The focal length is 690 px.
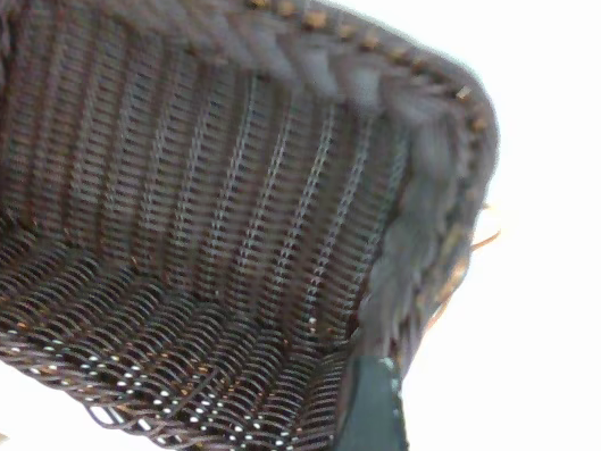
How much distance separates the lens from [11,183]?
0.437 metres

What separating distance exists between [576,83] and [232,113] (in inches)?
7.73

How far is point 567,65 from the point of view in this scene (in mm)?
394

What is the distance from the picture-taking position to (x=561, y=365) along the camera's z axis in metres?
0.431

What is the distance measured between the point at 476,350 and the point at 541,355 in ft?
0.126

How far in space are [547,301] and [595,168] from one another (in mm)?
85

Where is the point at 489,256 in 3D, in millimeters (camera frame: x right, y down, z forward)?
(115, 19, 425)

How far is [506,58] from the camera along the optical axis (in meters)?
0.399

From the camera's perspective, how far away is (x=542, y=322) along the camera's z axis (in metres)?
0.428

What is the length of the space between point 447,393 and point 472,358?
29 mm

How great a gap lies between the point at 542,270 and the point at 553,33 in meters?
0.139

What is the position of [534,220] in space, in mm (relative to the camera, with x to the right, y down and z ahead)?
(139, -3, 415)

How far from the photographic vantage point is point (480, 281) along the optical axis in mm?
430

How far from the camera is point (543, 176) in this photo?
0.409m

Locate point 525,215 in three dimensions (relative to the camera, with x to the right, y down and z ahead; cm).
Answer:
(13.4, -0.6, 41.6)

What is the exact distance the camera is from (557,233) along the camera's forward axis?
415mm

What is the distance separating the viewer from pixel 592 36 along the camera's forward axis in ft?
1.274

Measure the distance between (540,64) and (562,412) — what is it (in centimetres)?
21.5
